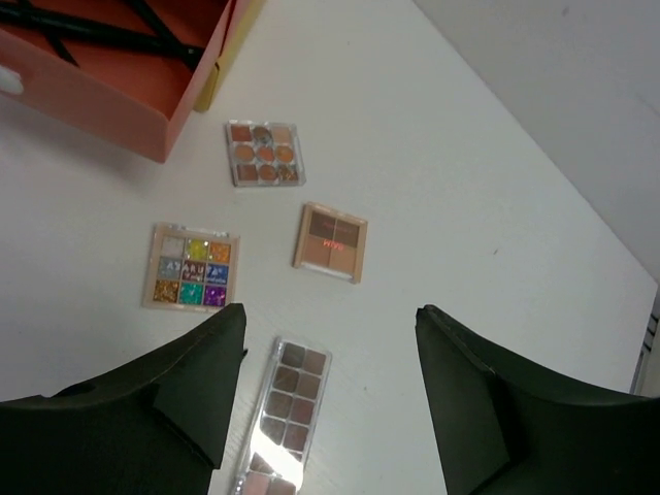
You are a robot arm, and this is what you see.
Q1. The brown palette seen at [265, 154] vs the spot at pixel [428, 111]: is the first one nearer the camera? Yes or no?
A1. Yes

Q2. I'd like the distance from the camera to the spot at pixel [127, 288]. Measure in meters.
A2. ~0.316 m

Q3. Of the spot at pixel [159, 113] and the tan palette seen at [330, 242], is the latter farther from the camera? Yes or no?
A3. Yes

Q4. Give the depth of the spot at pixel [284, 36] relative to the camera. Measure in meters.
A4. ~0.454 m

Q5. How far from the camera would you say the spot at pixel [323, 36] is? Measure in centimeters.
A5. ~48.0 cm

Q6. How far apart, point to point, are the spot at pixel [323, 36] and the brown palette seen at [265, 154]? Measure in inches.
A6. ~7.4 in

